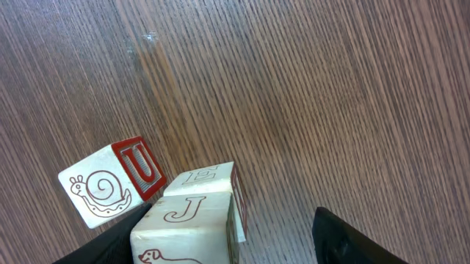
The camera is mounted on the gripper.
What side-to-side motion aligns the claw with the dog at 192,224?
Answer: left 1.2cm
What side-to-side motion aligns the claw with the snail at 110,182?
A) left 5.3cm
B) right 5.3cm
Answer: A
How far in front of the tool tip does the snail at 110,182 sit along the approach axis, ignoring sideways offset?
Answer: 1.3cm
